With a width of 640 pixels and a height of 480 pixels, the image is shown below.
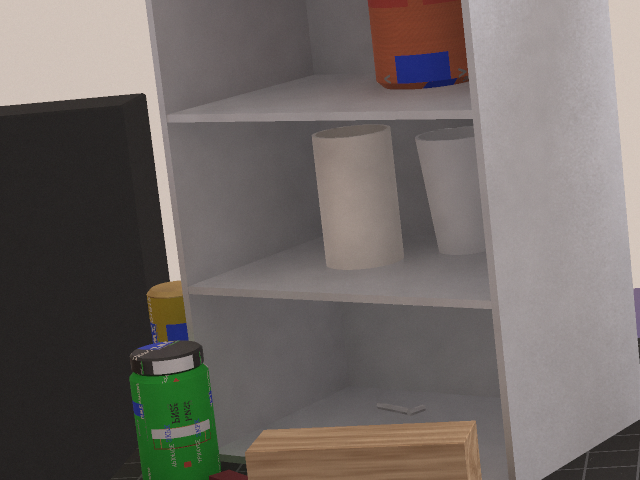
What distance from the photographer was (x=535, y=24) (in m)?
1.64

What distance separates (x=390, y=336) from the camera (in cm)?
194.1

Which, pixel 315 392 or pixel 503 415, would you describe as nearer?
pixel 503 415

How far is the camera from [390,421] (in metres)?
1.85

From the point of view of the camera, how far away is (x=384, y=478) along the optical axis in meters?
1.58

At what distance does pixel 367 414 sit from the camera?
1881mm

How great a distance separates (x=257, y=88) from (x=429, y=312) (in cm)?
25.5

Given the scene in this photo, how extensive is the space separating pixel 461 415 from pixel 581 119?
0.978ft

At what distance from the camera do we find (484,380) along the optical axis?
6.202 feet

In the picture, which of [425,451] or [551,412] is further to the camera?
[551,412]

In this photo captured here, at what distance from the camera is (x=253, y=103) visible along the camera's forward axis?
1771 mm

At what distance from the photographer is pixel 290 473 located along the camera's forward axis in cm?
159.7

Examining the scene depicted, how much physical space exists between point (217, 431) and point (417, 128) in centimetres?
31.8

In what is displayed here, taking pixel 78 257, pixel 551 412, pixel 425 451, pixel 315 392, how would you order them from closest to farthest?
1. pixel 425 451
2. pixel 551 412
3. pixel 315 392
4. pixel 78 257

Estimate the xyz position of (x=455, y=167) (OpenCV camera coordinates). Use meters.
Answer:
(0.113, -0.060, 1.769)

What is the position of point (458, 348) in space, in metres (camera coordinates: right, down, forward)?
(0.124, 0.097, 1.899)

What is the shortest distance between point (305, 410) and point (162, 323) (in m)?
0.15

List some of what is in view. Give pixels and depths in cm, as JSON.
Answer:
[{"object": "cup", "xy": [453, 188], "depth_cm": 177.5}]
